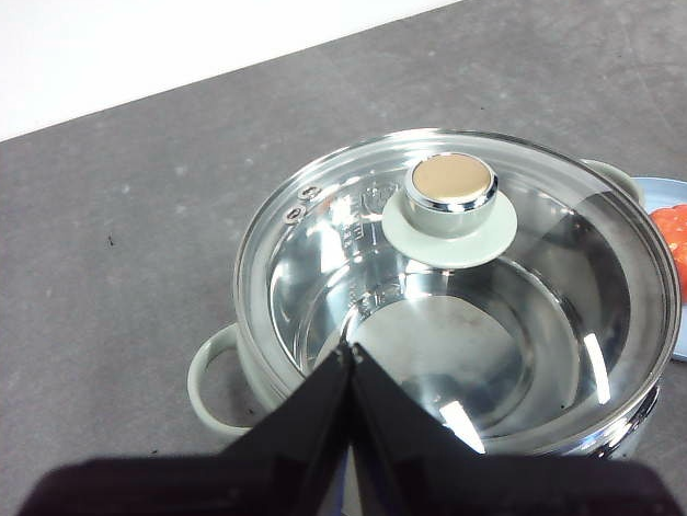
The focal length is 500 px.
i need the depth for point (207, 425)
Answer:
The depth is 245 millimetres.
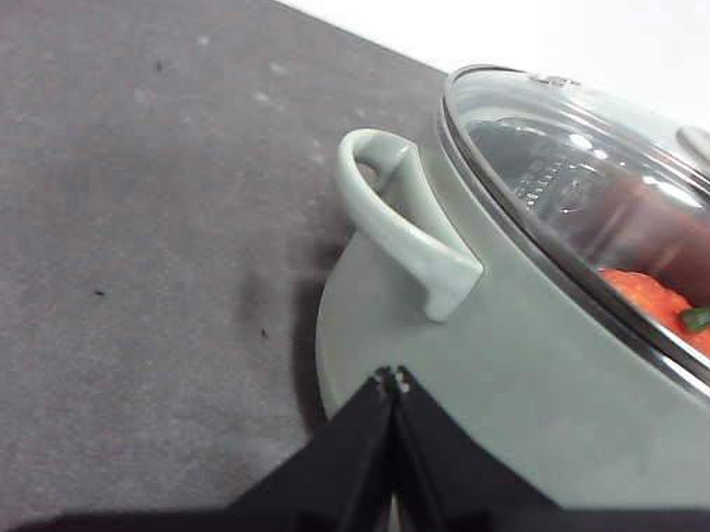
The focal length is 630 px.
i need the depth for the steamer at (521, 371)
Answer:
The depth is 179 millimetres.
